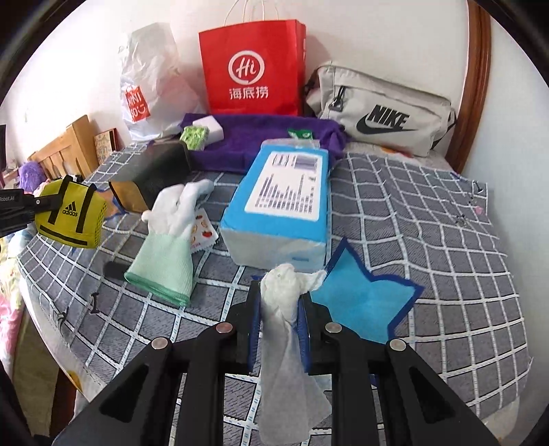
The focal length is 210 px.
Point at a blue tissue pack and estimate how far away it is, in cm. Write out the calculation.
Location: (273, 222)
Edge pixels: (229, 204), (327, 211)
Size in pixels = sqrt((327 - 229)**2 + (211 - 204)**2) = 98 px
Real size ~ 8.7 cm
Depth = focal length * real size / size in pixels = 210 * 8.7 / 98 = 18.6 cm
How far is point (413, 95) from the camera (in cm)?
32.0
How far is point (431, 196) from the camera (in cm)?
29.1
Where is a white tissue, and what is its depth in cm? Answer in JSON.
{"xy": [294, 405], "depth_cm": 8.0}
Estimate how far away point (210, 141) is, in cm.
39.7
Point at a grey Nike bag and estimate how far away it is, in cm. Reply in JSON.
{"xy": [376, 110], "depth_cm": 35.6}
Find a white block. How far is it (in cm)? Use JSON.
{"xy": [216, 135], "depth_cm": 39.4}
